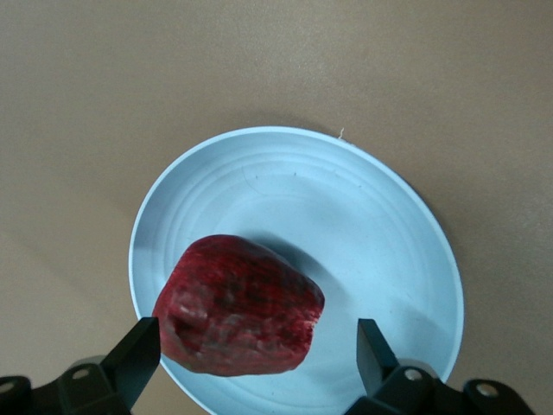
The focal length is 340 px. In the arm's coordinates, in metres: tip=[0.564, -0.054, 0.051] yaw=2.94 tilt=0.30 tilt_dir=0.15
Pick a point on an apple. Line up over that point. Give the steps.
Apple: pixel (238, 303)
Spot straight below the gripper: (258, 337)
Gap right in the picture ≈ -0.004 m
Gap up in the picture ≈ 0.025 m
Picture right, in the arm's axes = (cos(yaw), sin(yaw)) = (cos(2.94), sin(2.94)) = (-0.980, 0.200)
Picture up, in the arm's axes = (-sin(yaw), cos(yaw)) = (-0.200, -0.980)
Move = gap right × picture right + gap up × picture up = -0.004 × (-0.980, 0.200) + 0.025 × (-0.200, -0.980) = (-0.001, -0.025) m
Goal = tip + move = (0.564, -0.054) + (-0.001, -0.025) = (0.563, -0.079) m
Distance to move = √((-0.001)² + (-0.025)²) = 0.025 m
Lined up to begin with (within 0.02 m)? 0.025 ≥ 0.02, so no
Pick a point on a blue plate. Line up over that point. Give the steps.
Blue plate: pixel (379, 225)
Spot straight below the gripper: (258, 337)
Gap right in the picture ≈ 0.055 m
Gap up in the picture ≈ 0.049 m
Picture right, in the arm's axes = (cos(yaw), sin(yaw)) = (cos(2.94), sin(2.94)) = (-0.980, 0.200)
Picture up, in the arm's axes = (-sin(yaw), cos(yaw)) = (-0.200, -0.980)
Move = gap right × picture right + gap up × picture up = 0.055 × (-0.980, 0.200) + 0.049 × (-0.200, -0.980) = (-0.064, -0.037) m
Goal = tip + move = (0.564, -0.054) + (-0.064, -0.037) = (0.500, -0.091) m
Distance to move = √((-0.064)² + (-0.037)²) = 0.074 m
Lined up to begin with (within 0.02 m)? 0.074 ≥ 0.02, so no
